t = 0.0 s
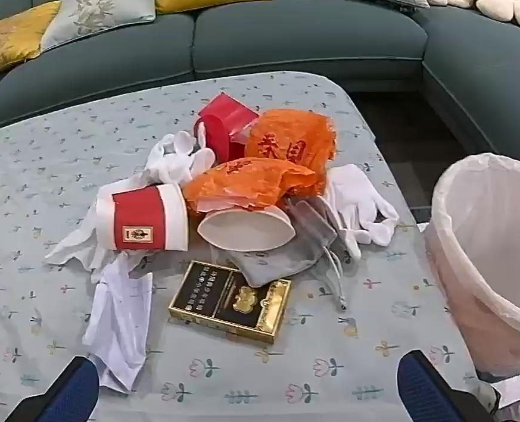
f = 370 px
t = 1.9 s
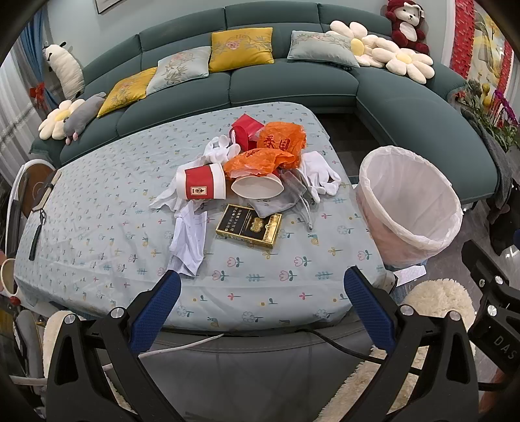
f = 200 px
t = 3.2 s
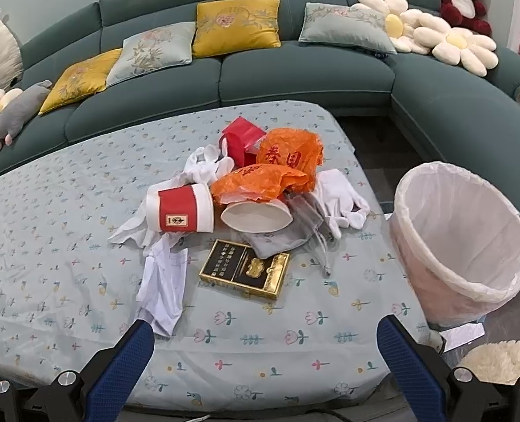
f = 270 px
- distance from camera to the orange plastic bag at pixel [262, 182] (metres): 0.309
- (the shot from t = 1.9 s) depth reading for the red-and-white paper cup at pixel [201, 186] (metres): 0.325
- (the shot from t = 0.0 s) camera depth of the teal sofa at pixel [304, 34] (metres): 0.945
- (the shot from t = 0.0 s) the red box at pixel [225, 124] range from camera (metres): 0.430
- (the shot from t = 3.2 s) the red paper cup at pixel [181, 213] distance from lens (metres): 0.330
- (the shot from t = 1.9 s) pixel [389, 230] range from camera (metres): 0.268
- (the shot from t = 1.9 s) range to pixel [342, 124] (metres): 1.202
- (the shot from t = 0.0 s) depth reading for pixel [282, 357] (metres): 0.270
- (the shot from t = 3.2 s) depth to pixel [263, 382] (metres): 0.225
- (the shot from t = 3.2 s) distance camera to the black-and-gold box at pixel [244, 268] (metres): 0.302
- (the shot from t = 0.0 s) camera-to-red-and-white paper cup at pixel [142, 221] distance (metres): 0.322
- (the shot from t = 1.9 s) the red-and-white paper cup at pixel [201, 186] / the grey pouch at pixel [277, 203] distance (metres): 0.128
